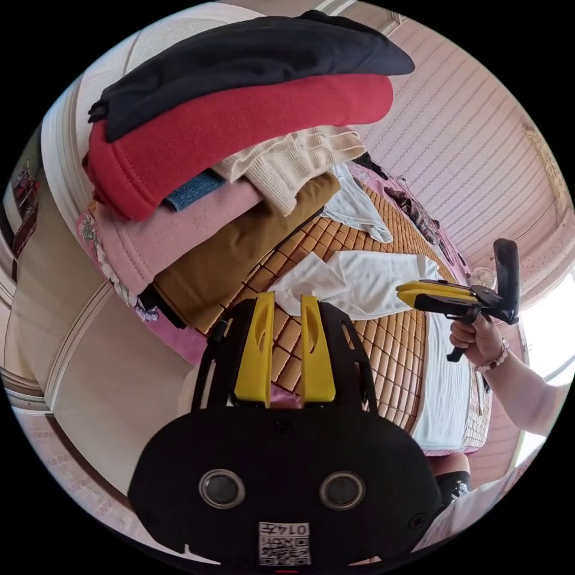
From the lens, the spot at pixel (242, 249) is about 14.7 cm away.
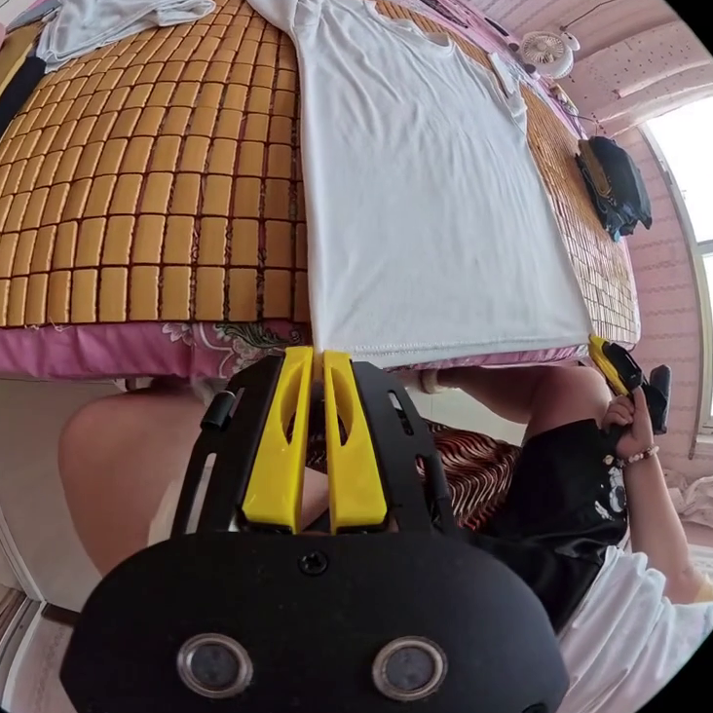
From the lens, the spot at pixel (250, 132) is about 17.6 cm away.
